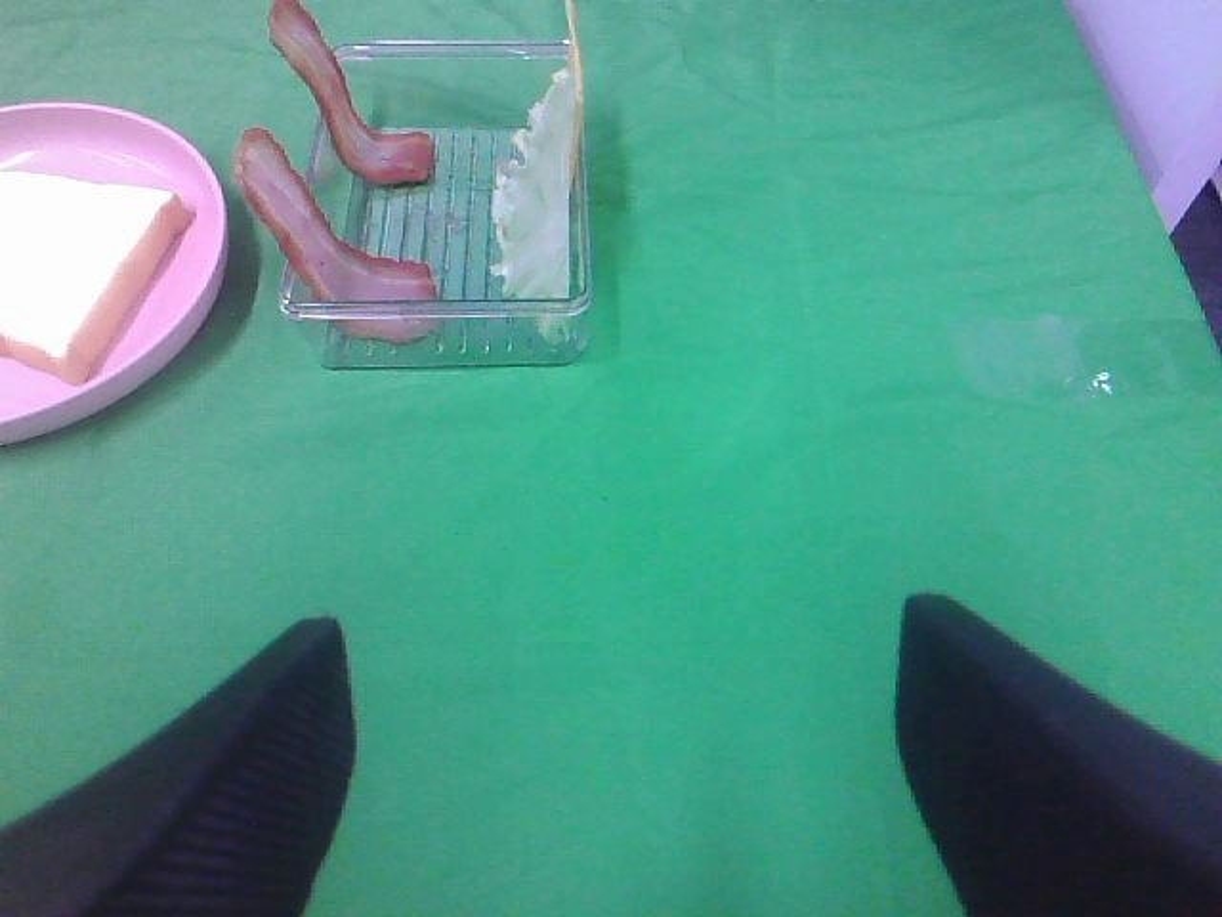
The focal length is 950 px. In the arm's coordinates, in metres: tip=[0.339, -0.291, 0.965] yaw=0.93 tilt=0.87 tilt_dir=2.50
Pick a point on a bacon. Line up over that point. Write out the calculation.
Bacon: pixel (316, 237)
Spot straight below the gripper: (585, 849)
Gap right in the picture ≈ -0.123 m
Gap up in the picture ≈ 0.248 m
Picture right, in the arm's axes = (cos(yaw), sin(yaw)) = (cos(0.93), sin(0.93)) = (0.598, 0.802)
Picture up, in the arm's axes = (-sin(yaw), cos(yaw)) = (-0.802, 0.598)
Move = gap right * picture right + gap up * picture up = -0.123 * (0.598, 0.802) + 0.248 * (-0.802, 0.598) = (-0.272, 0.050) m
Target = tip + move = (0.339, -0.291) + (-0.272, 0.050) = (0.067, -0.241) m
Distance to move = sqrt((-0.272)^2 + 0.050^2) = 0.277 m
Lined up before the move (within 0.02 m)? 0.277 >= 0.02, so no
